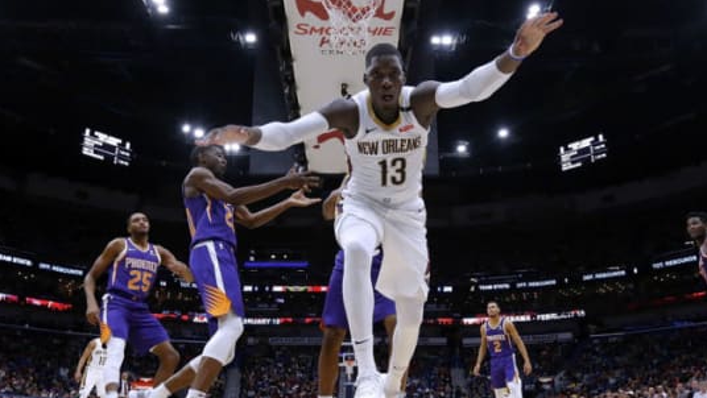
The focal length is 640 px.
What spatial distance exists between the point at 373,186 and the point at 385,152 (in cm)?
22

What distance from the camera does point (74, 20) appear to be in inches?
636

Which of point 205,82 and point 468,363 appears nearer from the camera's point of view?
point 205,82

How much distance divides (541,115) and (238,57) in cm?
1124

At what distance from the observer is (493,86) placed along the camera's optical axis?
11.1 feet

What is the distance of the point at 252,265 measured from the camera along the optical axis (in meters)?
32.3

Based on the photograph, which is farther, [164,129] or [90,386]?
[164,129]

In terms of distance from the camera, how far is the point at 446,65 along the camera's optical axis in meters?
18.3

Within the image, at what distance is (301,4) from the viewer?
28.2 ft

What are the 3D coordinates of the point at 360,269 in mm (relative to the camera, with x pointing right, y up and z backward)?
(40, -384, -3512)

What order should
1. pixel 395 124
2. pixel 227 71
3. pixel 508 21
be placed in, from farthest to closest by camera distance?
1. pixel 227 71
2. pixel 508 21
3. pixel 395 124

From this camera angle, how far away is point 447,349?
108 ft

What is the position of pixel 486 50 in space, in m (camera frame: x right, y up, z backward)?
(3.57, 3.99, -17.31)

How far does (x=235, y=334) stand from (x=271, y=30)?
22.3 ft

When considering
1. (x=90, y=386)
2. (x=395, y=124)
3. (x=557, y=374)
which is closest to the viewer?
(x=395, y=124)

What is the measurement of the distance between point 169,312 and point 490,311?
81.0ft

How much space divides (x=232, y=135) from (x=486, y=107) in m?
20.8

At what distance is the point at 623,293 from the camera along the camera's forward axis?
30.3 meters

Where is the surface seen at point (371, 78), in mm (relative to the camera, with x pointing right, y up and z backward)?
(102, 689, -3681)

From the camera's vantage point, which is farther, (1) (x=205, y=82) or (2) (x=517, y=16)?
(1) (x=205, y=82)

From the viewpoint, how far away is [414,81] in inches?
447

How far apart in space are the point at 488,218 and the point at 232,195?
26746 mm

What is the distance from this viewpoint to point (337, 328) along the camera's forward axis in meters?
4.88
